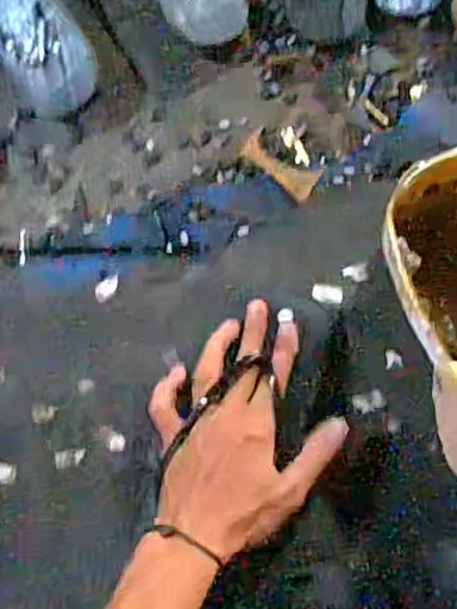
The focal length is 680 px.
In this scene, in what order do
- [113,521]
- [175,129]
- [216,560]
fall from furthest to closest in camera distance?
[175,129] → [113,521] → [216,560]

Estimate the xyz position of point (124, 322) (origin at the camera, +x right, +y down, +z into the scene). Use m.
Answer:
(-0.080, 0.013, 0.555)

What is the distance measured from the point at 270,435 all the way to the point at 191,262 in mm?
161

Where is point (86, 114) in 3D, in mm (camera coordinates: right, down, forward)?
(-117, -160, 582)

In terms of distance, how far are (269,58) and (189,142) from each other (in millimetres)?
101

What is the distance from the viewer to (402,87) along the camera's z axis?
1.874 ft

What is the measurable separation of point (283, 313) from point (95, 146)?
0.22m

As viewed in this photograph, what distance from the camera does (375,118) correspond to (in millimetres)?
572

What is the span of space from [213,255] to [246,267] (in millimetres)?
30

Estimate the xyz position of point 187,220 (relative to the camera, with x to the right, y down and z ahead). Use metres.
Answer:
(-0.032, -0.070, 0.570)

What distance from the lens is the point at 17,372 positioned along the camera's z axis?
1.827 feet

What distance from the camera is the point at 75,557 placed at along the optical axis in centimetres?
52.0

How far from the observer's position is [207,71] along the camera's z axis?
1.907 feet

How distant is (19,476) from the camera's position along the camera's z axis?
1.763ft

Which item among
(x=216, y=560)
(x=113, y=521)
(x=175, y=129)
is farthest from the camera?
(x=175, y=129)

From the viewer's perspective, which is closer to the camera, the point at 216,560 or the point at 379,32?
the point at 216,560

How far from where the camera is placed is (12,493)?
534 millimetres

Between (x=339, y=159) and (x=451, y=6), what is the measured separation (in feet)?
0.55

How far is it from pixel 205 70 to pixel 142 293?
0.20 meters

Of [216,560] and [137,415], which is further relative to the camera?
[137,415]

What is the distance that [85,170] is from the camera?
1.926 ft

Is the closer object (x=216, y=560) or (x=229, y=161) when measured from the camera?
(x=216, y=560)

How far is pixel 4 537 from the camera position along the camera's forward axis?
20.64 inches
